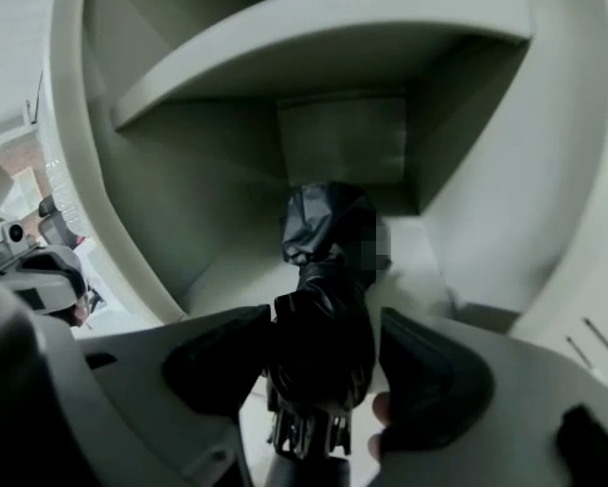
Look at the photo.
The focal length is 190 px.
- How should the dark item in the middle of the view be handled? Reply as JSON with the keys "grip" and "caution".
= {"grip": "close the jaws gently around its thicker middle part", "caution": "avoid snagging the loose folds or bending the thin metal parts at its lower end"}
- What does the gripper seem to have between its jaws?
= A black folded umbrella
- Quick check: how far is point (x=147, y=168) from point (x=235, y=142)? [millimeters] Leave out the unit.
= 157
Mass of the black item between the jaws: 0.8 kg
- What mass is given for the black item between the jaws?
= 0.8 kg
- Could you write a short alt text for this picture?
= A gripper's view of a black folded umbrella in front of a pale, open shelf compartment.
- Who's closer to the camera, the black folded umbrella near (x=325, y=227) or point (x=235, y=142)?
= black folded umbrella near (x=325, y=227)
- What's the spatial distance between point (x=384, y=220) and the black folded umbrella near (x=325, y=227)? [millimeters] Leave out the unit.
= 194
